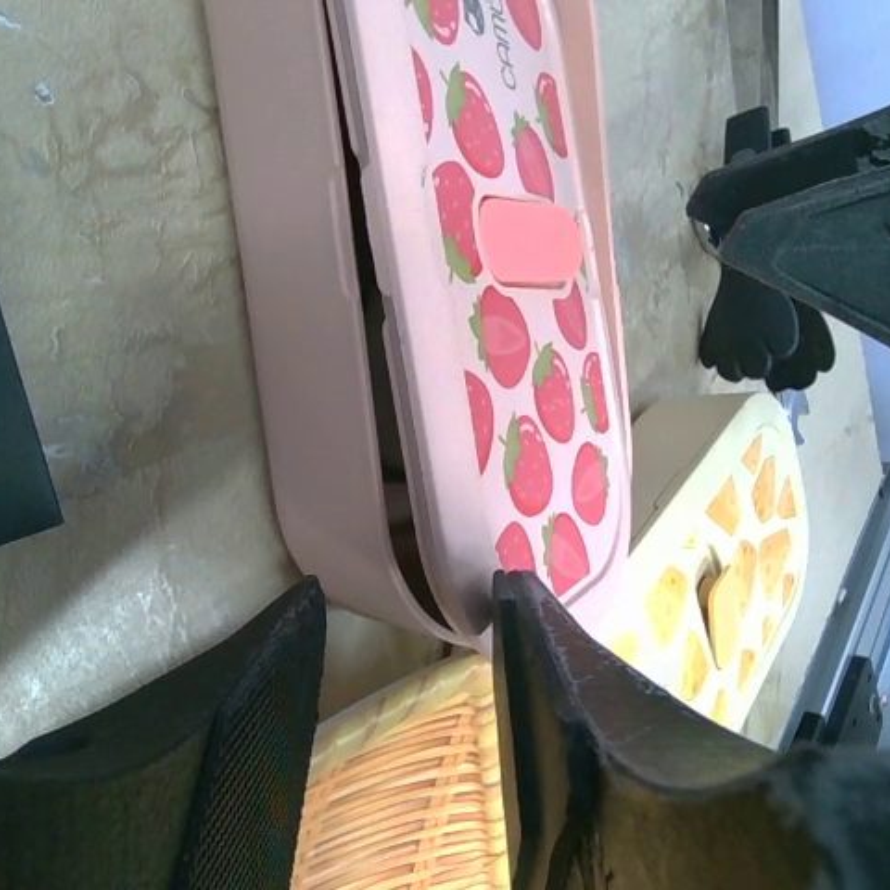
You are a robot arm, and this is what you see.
Along the camera's viewing axis, the pink lunch box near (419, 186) is 147 mm out.
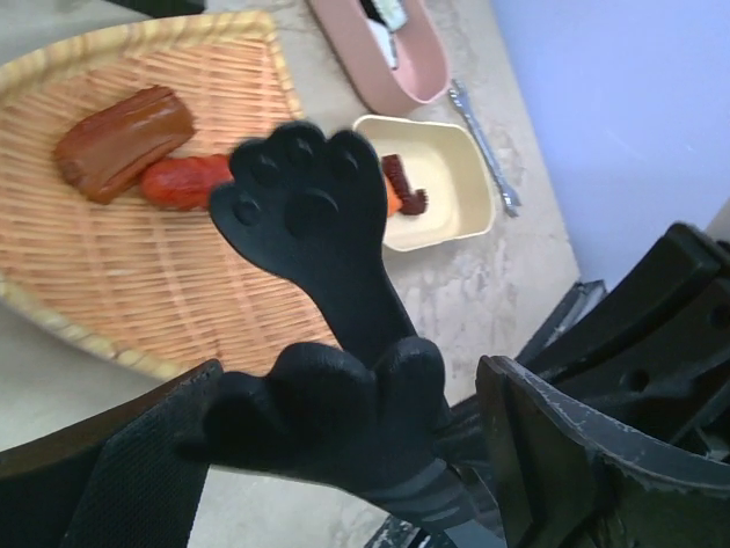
Along the camera's viewing axis, the wicker tray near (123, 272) is 239 mm out.
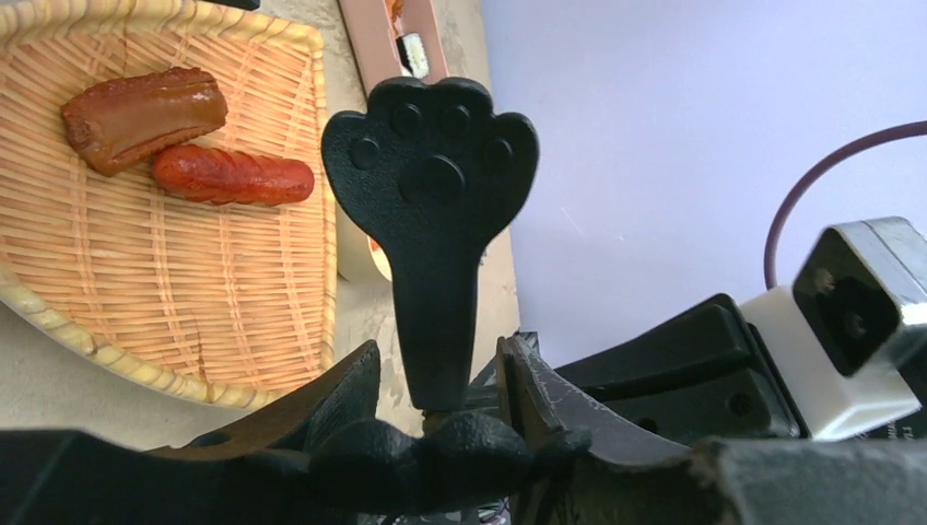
Along the camera's viewing axis, the wicker tray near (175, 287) is 229 mm out.
